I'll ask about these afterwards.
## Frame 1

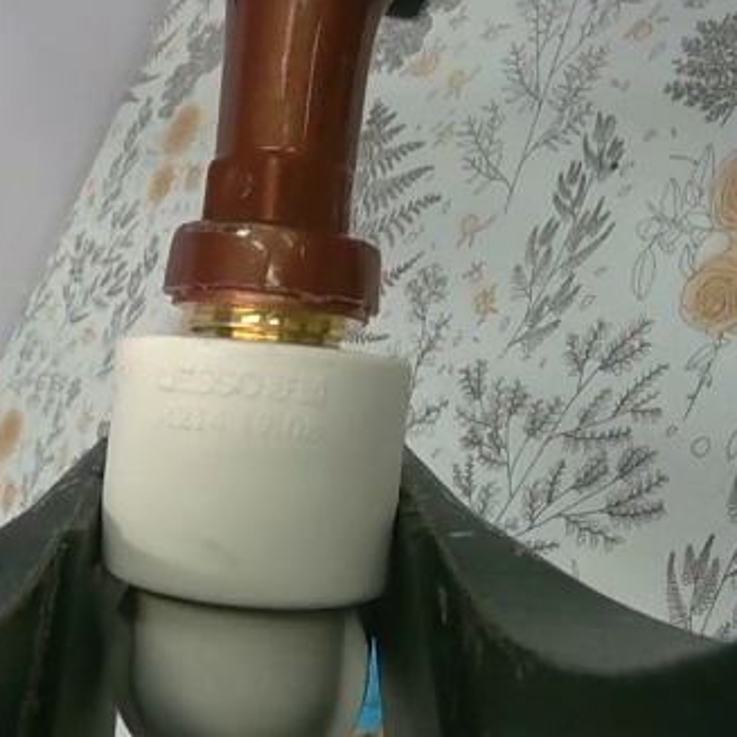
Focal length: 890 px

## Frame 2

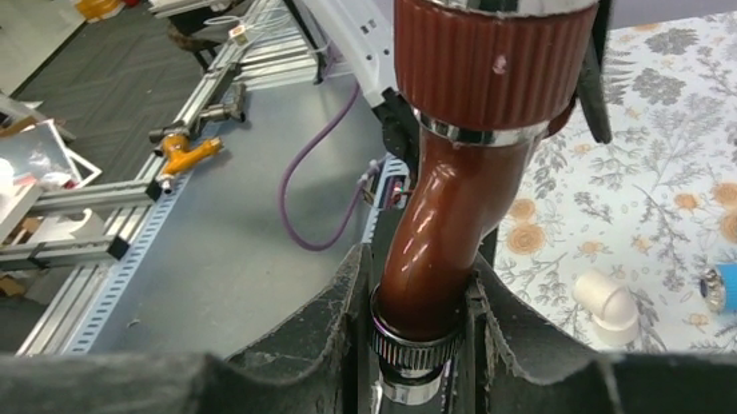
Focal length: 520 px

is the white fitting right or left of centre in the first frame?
left

